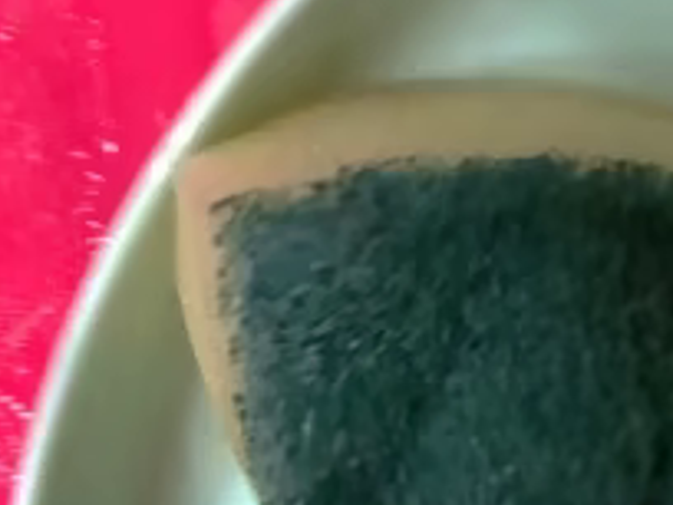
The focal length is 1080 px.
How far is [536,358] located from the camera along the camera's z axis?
7.8 cm

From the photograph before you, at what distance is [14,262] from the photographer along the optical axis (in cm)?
10.5

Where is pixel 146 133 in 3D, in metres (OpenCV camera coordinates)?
(-0.017, -0.011, 0.101)

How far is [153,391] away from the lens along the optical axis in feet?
0.337

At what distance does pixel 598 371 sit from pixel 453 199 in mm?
17

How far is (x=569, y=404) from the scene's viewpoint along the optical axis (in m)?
0.078

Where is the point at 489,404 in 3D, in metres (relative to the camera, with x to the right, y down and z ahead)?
(0.012, 0.011, 0.079)

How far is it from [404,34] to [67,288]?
4.0 centimetres

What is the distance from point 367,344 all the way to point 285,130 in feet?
0.070

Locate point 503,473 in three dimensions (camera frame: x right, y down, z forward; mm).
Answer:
(13, 16, 79)

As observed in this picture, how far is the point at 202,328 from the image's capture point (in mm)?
87

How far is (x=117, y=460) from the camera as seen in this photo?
0.104m

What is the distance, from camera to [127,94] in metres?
0.101

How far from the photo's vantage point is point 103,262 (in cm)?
10.1

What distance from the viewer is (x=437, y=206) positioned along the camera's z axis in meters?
0.079

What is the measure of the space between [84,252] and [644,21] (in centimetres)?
5.6

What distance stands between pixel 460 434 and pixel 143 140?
42 millimetres
